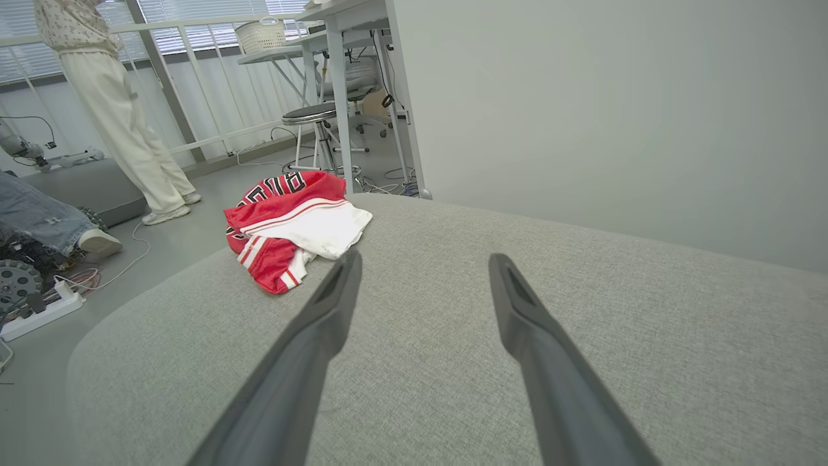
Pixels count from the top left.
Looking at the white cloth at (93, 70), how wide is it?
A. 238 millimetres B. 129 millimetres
A
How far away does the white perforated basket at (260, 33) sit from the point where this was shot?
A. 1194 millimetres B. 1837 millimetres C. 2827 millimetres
B
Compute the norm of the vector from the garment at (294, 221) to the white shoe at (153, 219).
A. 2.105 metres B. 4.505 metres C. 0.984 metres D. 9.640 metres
A
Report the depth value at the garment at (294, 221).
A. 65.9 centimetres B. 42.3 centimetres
B
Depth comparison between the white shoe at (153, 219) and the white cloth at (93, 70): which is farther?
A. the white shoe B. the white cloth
A
